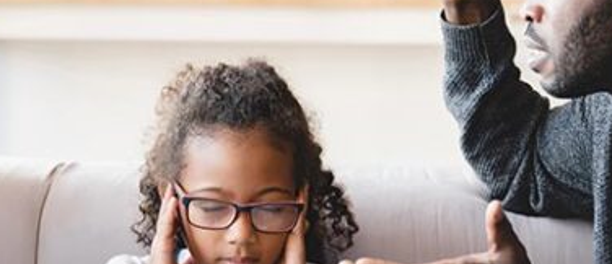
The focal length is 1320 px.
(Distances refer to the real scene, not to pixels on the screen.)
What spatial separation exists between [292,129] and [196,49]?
372cm

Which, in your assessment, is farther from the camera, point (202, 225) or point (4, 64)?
point (4, 64)

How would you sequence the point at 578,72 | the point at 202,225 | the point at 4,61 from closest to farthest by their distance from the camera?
1. the point at 578,72
2. the point at 202,225
3. the point at 4,61

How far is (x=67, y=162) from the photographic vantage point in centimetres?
201

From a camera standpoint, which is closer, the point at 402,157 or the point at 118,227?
the point at 118,227

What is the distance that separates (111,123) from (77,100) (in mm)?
172

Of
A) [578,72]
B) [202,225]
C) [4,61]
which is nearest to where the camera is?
[578,72]

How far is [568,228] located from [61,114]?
3886mm

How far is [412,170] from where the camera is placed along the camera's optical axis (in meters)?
2.00

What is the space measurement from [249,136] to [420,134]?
3935mm

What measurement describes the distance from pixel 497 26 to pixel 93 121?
3.96 meters

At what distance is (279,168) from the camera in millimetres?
1614

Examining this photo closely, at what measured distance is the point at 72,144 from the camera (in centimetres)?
550

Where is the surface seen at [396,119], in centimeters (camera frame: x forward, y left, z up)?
(549, -37, 5)

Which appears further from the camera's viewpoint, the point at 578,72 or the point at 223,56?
the point at 223,56

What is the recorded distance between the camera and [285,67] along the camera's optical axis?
17.8 feet

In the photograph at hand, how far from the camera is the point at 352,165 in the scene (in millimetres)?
2026

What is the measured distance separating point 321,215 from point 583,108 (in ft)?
1.22

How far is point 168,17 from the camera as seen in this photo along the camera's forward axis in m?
4.58

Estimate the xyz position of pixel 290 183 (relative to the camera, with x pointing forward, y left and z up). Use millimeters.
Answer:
(1626, 19, -63)

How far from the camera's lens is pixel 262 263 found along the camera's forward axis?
5.24ft

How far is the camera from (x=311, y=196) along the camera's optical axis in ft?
5.66

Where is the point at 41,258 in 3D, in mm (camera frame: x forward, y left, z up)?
(1809, 366, -175)
